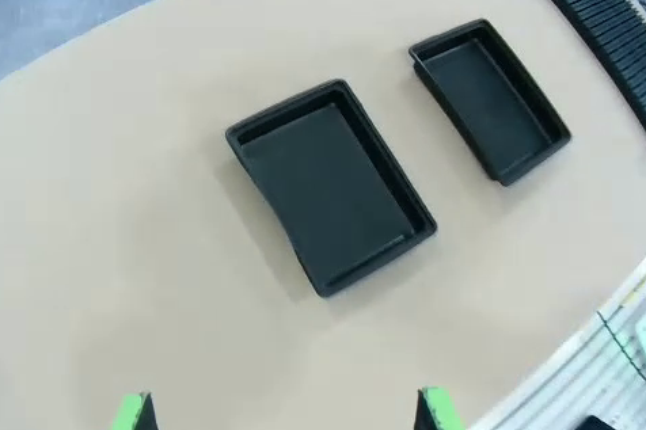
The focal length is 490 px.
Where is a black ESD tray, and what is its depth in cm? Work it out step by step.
Position in the image: (315, 155)
Endpoints: (284, 102), (380, 266)
Size in the image = sqrt((380 - 284)^2 + (266 - 102)^2) = 190 px
True size ≈ 18.7 cm
Distance = focal length * true size / size in the image = 490 * 18.7 / 190 = 48.2 cm
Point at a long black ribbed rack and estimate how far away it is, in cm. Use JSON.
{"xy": [607, 21], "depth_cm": 58.5}
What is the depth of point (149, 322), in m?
0.45
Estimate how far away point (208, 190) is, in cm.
47.7
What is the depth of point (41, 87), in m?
0.48
